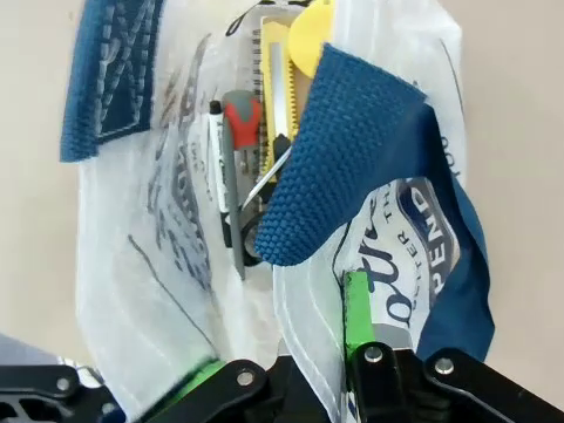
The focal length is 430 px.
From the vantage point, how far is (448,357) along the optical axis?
99 millimetres

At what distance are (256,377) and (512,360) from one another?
1.146 ft

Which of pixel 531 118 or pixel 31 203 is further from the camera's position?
pixel 31 203

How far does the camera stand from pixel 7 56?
44.1cm

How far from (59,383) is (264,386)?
0.349ft

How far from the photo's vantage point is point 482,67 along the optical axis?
30.7cm

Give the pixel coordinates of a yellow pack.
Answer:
[298, 39]

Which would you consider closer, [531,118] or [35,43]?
[531,118]

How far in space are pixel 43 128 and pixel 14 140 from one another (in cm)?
6.1

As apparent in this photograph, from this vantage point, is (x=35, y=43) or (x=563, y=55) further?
(x=35, y=43)

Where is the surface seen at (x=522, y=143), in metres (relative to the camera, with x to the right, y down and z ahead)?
(0.196, -0.056, 0.310)

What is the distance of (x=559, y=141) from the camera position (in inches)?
11.78

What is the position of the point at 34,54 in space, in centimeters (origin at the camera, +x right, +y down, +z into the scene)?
(-29.5, -18.6, 42.7)

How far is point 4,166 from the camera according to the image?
476 mm

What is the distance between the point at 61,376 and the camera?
6.01 inches

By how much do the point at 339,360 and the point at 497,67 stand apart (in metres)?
0.297

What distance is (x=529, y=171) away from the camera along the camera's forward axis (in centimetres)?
31.3

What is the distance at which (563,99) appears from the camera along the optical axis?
291 millimetres
